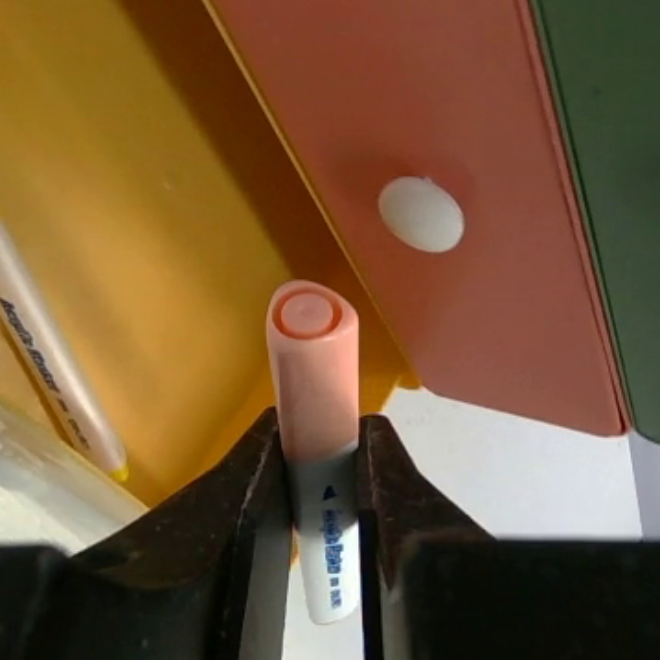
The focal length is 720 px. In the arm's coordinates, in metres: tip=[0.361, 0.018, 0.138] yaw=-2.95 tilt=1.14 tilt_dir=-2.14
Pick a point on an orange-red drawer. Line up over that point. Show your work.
Orange-red drawer: at (377, 24)
Spot straight below the gripper: (35, 368)
Offset right in the picture ≈ 0.007 m
Offset up in the picture ≈ 0.079 m
Picture right, in the arm's axes = (cos(yaw), sin(yaw)) = (cos(-2.95), sin(-2.95)) = (-0.982, -0.190)
Picture up, in the arm's axes = (-sin(yaw), cos(yaw)) = (0.190, -0.982)
Move = offset right × picture right + offset up × picture up = 0.007 × (-0.982, -0.190) + 0.079 × (0.190, -0.982) = (0.008, -0.079) m
Goal = tip + move = (0.361, 0.018) + (0.008, -0.079) = (0.369, -0.061) m
Length of the move = √(0.008² + (-0.079)²) = 0.079 m
Lined up before moving (within 0.02 m)? 0.079 ≥ 0.02, so no
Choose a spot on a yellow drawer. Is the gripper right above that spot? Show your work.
Yellow drawer: at (46, 21)
Spot straight below the gripper: (35, 368)
Offset right in the picture ≈ 0.011 m
Offset up in the picture ≈ 0.098 m
Picture right, in the arm's axes = (cos(yaw), sin(yaw)) = (cos(-2.95), sin(-2.95)) = (-0.982, -0.190)
Picture up, in the arm's axes = (-sin(yaw), cos(yaw)) = (0.190, -0.982)
Move = offset right × picture right + offset up × picture up = 0.011 × (-0.982, -0.190) + 0.098 × (0.190, -0.982) = (0.008, -0.098) m
Goal = tip + move = (0.361, 0.018) + (0.008, -0.098) = (0.369, -0.080) m
Length of the move = √(0.008² + (-0.098)²) = 0.098 m
Lined up (within 0.02 m)? 0.098 ≥ 0.02, so no
